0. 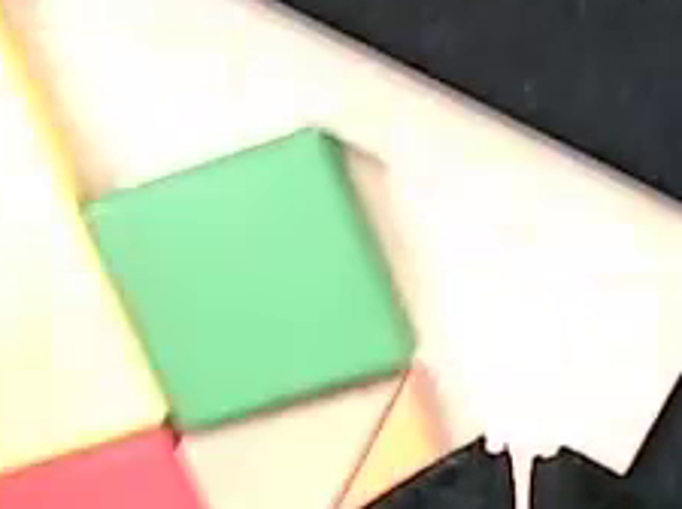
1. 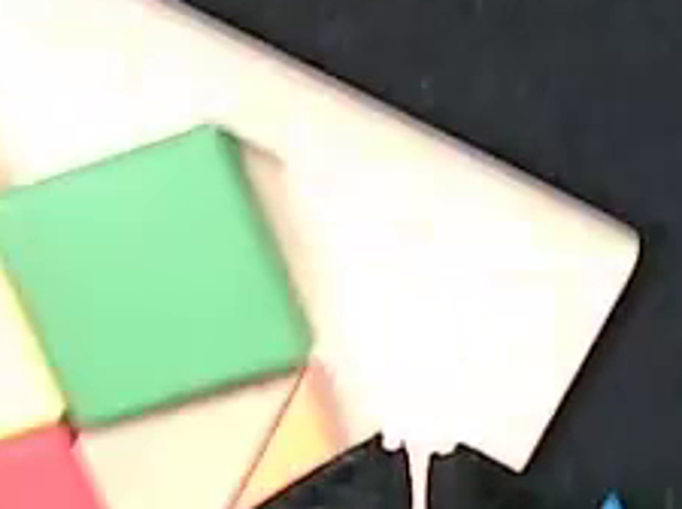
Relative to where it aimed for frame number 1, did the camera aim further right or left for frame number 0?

left

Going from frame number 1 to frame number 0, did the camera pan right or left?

left

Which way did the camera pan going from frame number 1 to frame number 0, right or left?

left

